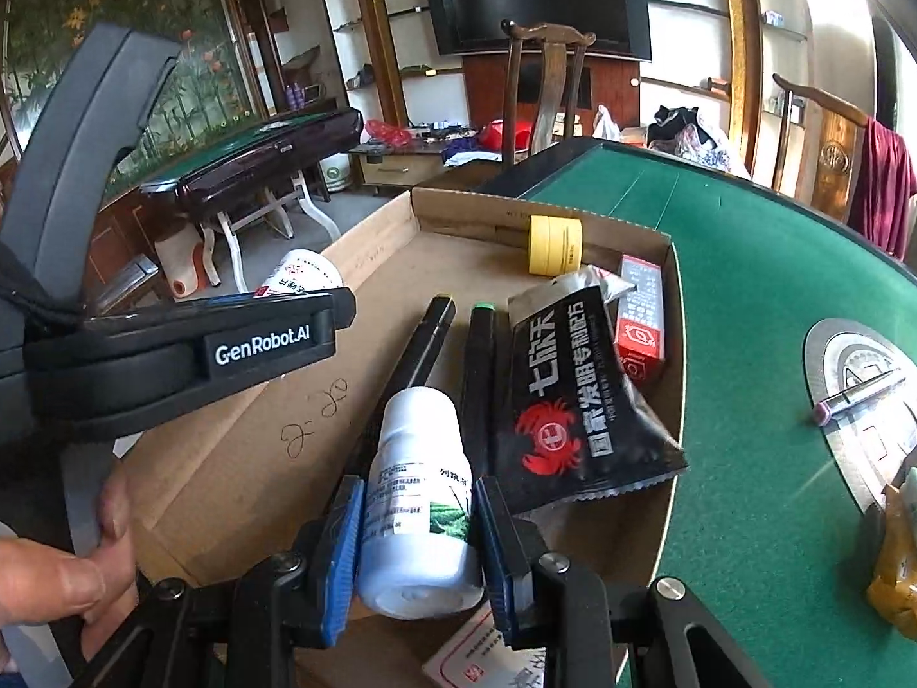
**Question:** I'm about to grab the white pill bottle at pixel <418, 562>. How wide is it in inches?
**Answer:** 1.1

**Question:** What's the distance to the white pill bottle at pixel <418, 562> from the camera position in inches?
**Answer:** 3.5

